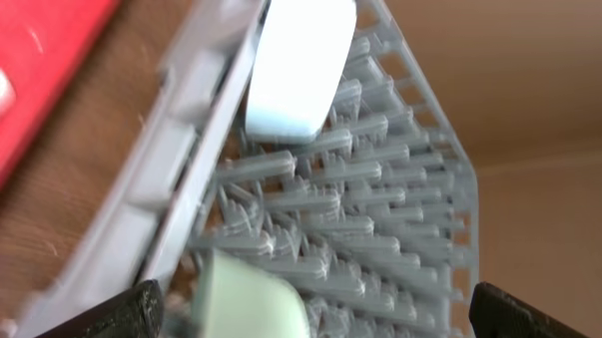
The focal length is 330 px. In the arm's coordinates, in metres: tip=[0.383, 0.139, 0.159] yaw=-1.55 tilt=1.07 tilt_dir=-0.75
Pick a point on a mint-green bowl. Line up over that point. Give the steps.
Mint-green bowl: at (250, 309)
Spot straight below the gripper: (104, 277)
Error right in the image ~ 0.016 m
Error up in the image ~ -0.009 m
Image right, in the arm's axes = (cos(yaw), sin(yaw)) = (cos(-1.55), sin(-1.55)) = (0.021, -1.000)
Image up, in the arm's axes = (-sin(yaw), cos(yaw)) = (1.000, 0.021)
Move = error right * image right + error up * image up = 0.016 * (0.021, -1.000) + (-0.009) * (1.000, 0.021) = (-0.009, -0.016) m
New position = tip + move = (0.383, 0.139) + (-0.009, -0.016) = (0.374, 0.123) m
Length of the move = sqrt((-0.009)**2 + (-0.016)**2) = 0.018 m
Lined up to begin with (within 0.02 m)? 0.018 < 0.02, so yes
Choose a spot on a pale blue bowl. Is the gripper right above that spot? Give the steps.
Pale blue bowl: at (299, 65)
Spot straight below the gripper: (104, 277)
Error right in the image ~ 0.038 m
Error up in the image ~ 0.115 m
Image right, in the arm's axes = (cos(yaw), sin(yaw)) = (cos(-1.55), sin(-1.55)) = (0.021, -1.000)
Image up, in the arm's axes = (-sin(yaw), cos(yaw)) = (1.000, 0.021)
Move = error right * image right + error up * image up = 0.038 * (0.021, -1.000) + 0.115 * (1.000, 0.021) = (0.116, -0.036) m
New position = tip + move = (0.383, 0.139) + (0.116, -0.036) = (0.499, 0.103) m
Length of the move = sqrt(0.116**2 + (-0.036)**2) = 0.121 m
Lined up (within 0.02 m)? 0.121 >= 0.02, so no
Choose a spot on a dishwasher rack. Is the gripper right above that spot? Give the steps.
Dishwasher rack: at (388, 199)
Spot straight below the gripper: (104, 277)
Error right in the image ~ 0.303 m
Error up in the image ~ 0.090 m
Image right, in the arm's axes = (cos(yaw), sin(yaw)) = (cos(-1.55), sin(-1.55)) = (0.021, -1.000)
Image up, in the arm's axes = (-sin(yaw), cos(yaw)) = (1.000, 0.021)
Move = error right * image right + error up * image up = 0.303 * (0.021, -1.000) + 0.090 * (1.000, 0.021) = (0.096, -0.301) m
New position = tip + move = (0.383, 0.139) + (0.096, -0.301) = (0.479, -0.162) m
Length of the move = sqrt(0.096**2 + (-0.301)**2) = 0.316 m
Lined up (within 0.02 m)? 0.316 >= 0.02, so no
